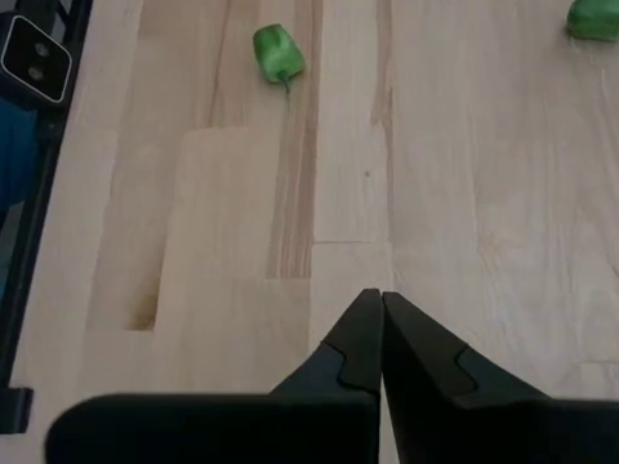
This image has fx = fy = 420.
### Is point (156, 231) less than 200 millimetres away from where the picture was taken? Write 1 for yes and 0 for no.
0

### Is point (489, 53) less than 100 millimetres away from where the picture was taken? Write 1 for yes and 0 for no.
0

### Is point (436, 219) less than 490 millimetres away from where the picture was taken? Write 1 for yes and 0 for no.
1

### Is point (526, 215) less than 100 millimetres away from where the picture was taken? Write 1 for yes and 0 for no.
0

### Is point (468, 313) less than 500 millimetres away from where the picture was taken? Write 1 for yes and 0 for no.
1

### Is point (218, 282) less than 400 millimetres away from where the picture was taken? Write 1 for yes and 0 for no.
1

